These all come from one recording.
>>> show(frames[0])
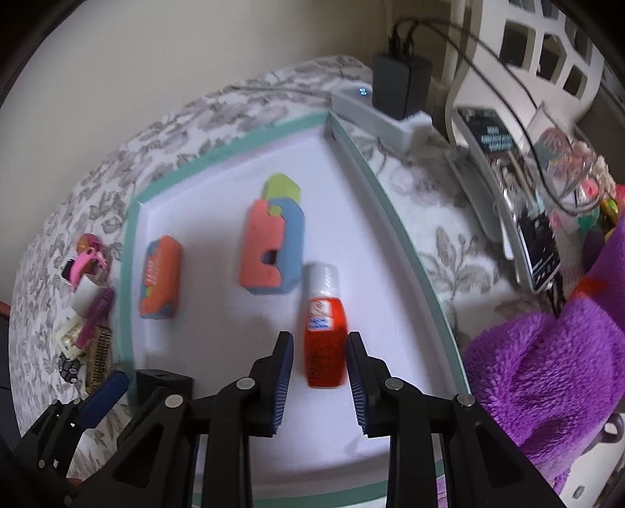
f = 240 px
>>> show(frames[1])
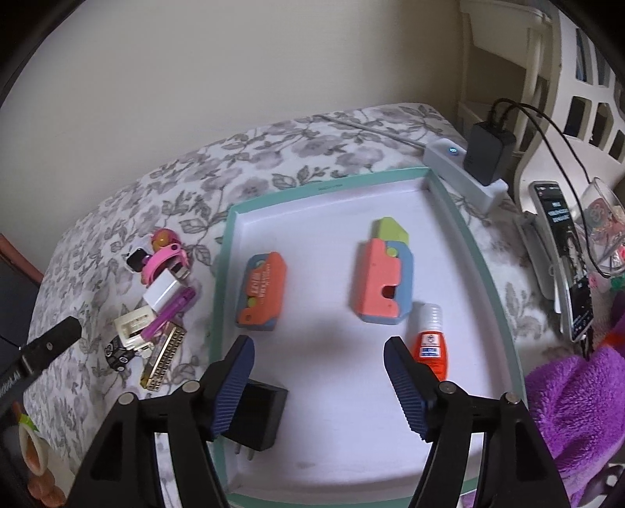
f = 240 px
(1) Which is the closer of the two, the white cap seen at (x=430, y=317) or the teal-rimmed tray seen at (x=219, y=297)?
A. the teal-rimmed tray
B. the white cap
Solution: B
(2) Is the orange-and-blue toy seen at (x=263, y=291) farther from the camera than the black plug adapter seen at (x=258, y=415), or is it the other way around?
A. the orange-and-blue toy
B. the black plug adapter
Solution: A
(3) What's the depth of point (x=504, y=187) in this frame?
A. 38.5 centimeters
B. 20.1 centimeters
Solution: B
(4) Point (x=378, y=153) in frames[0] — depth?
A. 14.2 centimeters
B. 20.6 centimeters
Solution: B
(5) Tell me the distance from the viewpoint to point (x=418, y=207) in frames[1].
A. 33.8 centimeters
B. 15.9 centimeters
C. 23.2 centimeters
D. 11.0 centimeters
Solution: C
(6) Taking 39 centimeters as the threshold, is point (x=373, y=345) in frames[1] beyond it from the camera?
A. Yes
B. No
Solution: B
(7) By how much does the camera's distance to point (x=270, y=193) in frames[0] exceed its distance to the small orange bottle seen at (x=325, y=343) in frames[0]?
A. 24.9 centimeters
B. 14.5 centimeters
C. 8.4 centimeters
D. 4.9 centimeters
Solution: D
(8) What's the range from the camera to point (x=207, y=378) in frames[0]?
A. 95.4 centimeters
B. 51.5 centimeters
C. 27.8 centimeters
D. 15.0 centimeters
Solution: D
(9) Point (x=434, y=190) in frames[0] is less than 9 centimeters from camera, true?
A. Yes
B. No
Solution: B
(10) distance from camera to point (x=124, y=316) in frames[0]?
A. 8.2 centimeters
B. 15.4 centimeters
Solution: B
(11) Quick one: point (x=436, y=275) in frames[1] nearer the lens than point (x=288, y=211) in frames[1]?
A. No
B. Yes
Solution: B
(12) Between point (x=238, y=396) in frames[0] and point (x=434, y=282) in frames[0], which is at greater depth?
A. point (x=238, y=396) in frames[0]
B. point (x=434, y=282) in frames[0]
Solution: B
